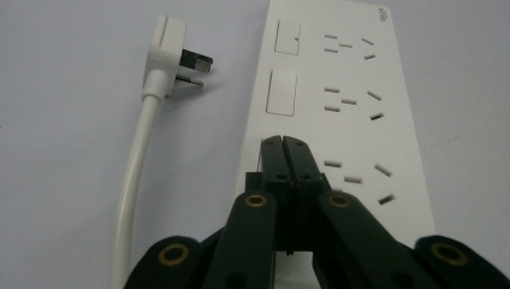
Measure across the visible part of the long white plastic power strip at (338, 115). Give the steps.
Actual size ≈ 8.4 cm
Opposite edges: (252, 100), (414, 129)
Size in the image = √((414 - 252)² + (129 - 100)²) = 165 px
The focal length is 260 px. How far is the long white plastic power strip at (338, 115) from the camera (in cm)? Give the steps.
Depth = focal length · actual size / size in the image = 260 · 8.4 / 165 = 13.2 cm
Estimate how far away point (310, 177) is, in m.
0.08
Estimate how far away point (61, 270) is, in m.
0.11
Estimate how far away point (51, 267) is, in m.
0.11
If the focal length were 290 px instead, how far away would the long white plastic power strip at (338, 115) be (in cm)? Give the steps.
Depth = focal length · actual size / size in the image = 290 · 8.4 / 165 = 14.8 cm
